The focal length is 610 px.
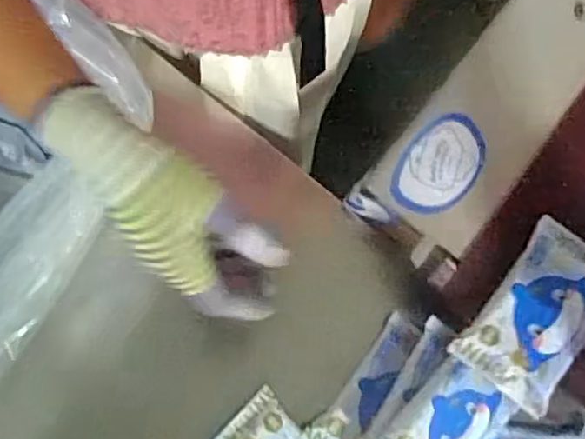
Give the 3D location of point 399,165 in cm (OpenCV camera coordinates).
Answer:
(9.4, -4.8, 53.8)

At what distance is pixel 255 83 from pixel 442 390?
0.327 m

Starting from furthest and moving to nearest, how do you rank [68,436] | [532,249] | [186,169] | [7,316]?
[68,436] → [532,249] → [7,316] → [186,169]

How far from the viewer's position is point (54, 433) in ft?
2.536

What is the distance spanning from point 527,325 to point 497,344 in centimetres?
2.9

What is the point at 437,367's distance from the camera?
1.762ft

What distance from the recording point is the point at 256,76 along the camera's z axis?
575mm

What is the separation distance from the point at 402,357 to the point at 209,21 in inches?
13.25

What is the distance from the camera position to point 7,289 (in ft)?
1.352

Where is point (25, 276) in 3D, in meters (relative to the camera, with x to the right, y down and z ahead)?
(-0.187, 0.040, 0.422)

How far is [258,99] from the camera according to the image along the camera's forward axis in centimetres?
61.5

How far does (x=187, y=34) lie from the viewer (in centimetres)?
49.5

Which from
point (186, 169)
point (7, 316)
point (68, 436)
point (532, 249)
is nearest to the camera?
point (186, 169)

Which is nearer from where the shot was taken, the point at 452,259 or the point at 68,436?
the point at 452,259

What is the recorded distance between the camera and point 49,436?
0.767 meters

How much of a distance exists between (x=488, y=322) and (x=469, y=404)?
83 millimetres

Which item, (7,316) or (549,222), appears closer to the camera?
(7,316)

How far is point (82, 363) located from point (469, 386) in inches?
20.40

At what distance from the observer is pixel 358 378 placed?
553 millimetres

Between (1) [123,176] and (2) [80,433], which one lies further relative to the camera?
(2) [80,433]

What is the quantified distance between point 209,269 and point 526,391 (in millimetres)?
286

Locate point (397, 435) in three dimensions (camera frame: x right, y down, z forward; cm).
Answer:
(8.6, 17.8, 51.0)

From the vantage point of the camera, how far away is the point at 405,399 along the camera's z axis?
533mm
